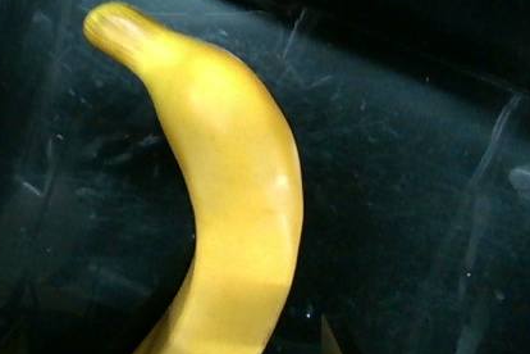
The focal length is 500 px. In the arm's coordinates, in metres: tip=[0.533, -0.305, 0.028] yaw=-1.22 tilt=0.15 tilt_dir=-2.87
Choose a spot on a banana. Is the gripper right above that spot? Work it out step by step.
Banana: at (224, 210)
Going straight down, the gripper lands at: (177, 326)
Offset right in the image ~ 0.015 m
Offset up in the image ~ 0.041 m
Image right, in the arm's axes = (cos(yaw), sin(yaw)) = (cos(-1.22), sin(-1.22)) = (0.344, -0.939)
Image up, in the arm's axes = (-sin(yaw), cos(yaw)) = (0.939, 0.344)
Move = offset right * image right + offset up * image up = 0.015 * (0.344, -0.939) + 0.041 * (0.939, 0.344) = (0.044, 0.000) m
New position = tip + move = (0.533, -0.305) + (0.044, 0.000) = (0.577, -0.305) m
Length of the move = sqrt(0.044**2 + 0.000**2) = 0.044 m
Lined up (within 0.02 m)? 0.044 >= 0.02, so no
